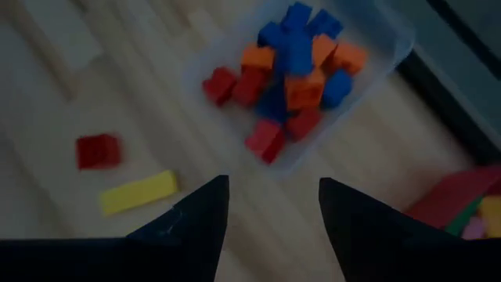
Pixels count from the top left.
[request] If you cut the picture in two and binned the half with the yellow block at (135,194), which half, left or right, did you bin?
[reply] Left.
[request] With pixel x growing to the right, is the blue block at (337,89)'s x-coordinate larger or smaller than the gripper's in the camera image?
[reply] Larger.
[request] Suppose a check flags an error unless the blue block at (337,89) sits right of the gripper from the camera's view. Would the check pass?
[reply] Yes.
